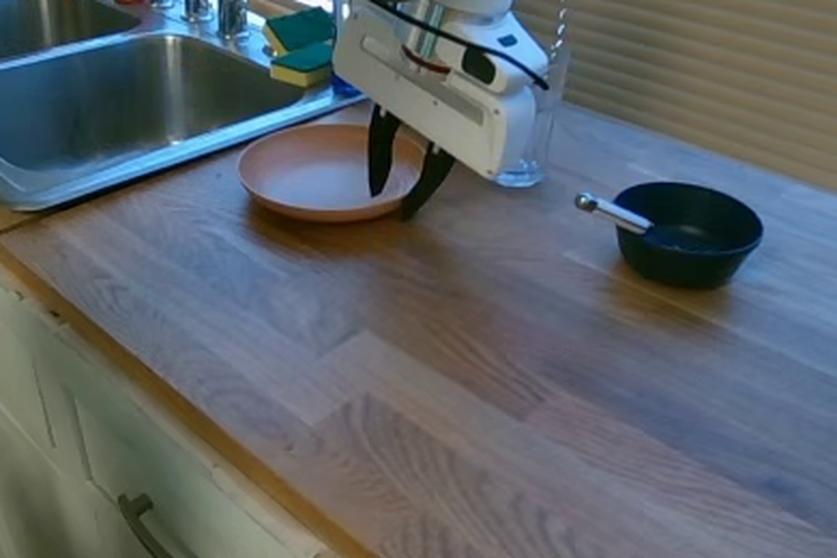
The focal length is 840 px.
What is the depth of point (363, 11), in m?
0.726
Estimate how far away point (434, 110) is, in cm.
70.7
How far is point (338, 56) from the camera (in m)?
0.765
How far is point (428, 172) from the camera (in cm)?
74.5
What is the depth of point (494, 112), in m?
0.658
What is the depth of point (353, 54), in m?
0.751
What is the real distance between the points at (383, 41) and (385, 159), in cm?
11.3
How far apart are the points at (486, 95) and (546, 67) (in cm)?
5.5
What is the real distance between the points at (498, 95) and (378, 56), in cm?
13.6
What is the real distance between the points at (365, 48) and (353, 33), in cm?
1.9
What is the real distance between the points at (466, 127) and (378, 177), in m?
0.131
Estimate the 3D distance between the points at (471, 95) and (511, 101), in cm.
3.6
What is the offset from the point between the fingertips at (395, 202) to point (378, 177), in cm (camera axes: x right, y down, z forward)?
-1.6, -2.4, -0.8
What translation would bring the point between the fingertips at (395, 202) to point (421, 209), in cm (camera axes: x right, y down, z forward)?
2.3, 0.7, -2.6
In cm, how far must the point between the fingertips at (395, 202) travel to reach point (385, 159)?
4.4
